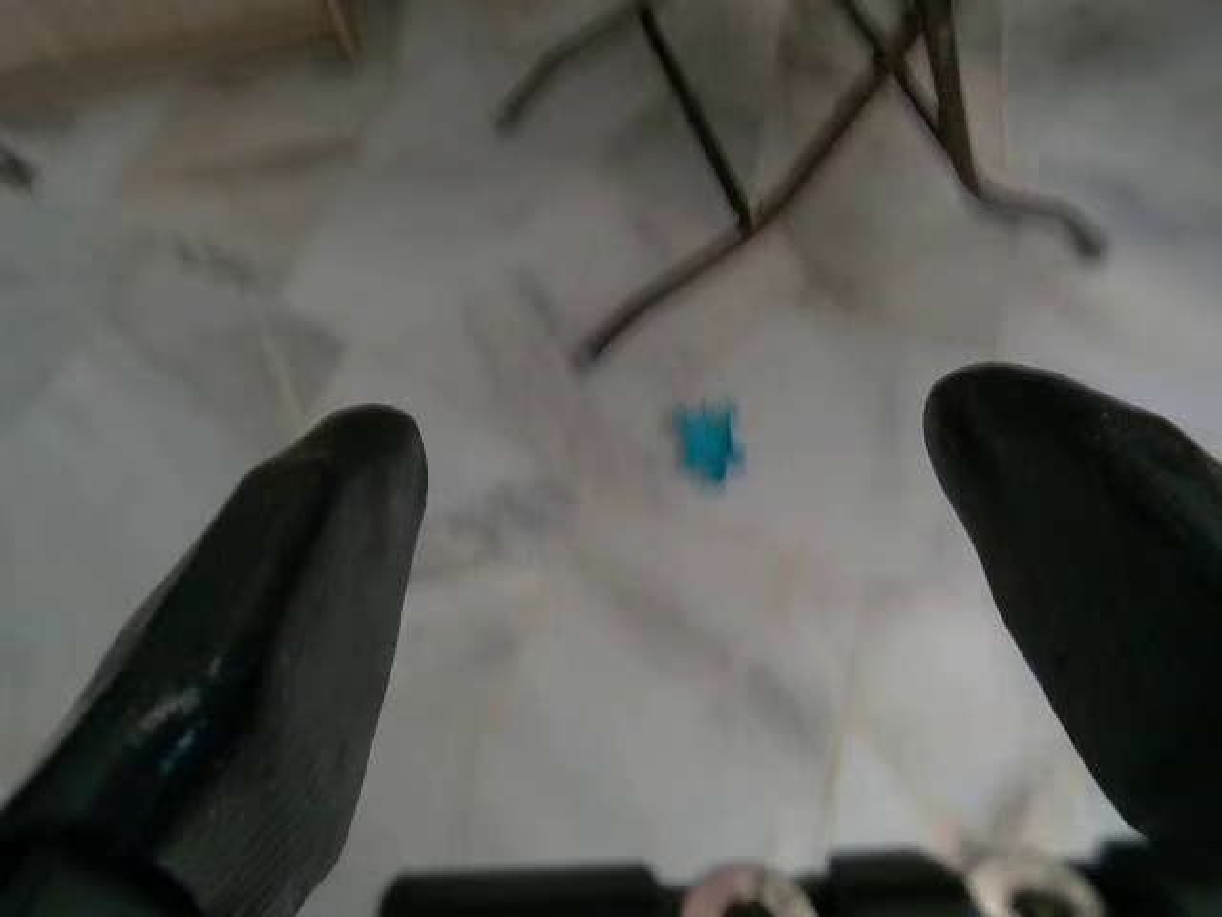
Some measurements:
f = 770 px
(1) Estimate the small turquoise scrap located at <711, 453>'s real width, not how big it looks in the image. Use centimetres. A rough figure will do.
Solution: 6 centimeters
(2) In the real world, how long is the small turquoise scrap located at <711, 453> (centimetres)? A rough figure will do.
Solution: 9 centimeters
